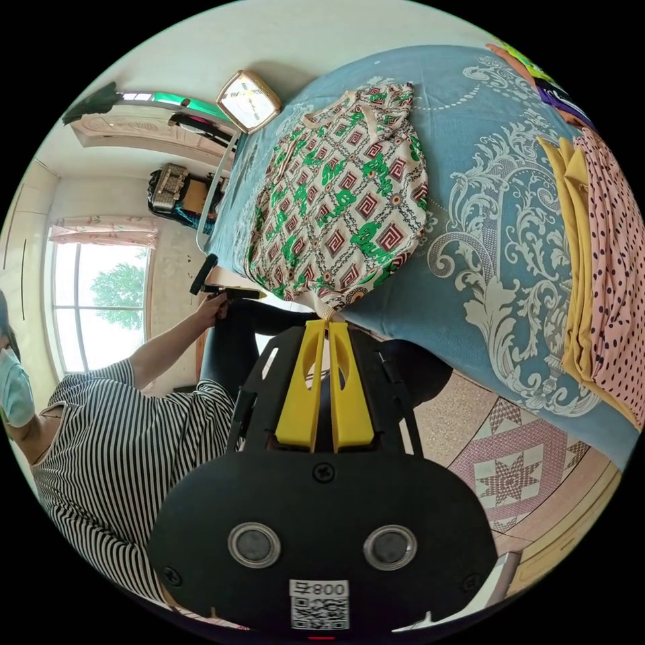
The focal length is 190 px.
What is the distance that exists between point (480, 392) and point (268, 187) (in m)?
1.23

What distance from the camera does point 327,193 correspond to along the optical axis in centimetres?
39.8

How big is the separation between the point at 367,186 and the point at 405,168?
0.09 metres

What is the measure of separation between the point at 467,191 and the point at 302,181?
0.46 metres

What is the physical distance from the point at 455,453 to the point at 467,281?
3.114 ft

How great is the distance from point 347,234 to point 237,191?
3.199 ft

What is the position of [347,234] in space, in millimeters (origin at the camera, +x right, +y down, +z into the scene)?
(46, -188, 354)

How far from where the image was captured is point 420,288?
258 mm

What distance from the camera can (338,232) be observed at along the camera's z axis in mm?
370

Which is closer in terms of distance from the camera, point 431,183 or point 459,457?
point 431,183

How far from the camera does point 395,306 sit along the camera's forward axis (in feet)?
0.94

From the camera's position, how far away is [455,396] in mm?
708

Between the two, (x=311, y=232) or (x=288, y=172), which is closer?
(x=311, y=232)

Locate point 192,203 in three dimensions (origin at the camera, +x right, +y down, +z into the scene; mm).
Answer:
(-1969, -1819, 2016)

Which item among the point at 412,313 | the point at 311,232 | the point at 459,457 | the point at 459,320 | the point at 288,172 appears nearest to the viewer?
the point at 459,320

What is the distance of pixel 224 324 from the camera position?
1.968ft

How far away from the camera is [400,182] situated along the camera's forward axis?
27.3 centimetres

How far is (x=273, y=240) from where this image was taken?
0.54 metres

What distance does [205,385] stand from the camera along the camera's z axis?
19.97 inches

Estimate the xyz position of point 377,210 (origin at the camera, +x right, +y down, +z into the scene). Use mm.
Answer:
(98, -217, 305)

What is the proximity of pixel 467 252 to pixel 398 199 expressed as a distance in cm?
15.9

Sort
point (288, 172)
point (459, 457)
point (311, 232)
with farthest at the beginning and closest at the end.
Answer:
point (459, 457) → point (288, 172) → point (311, 232)
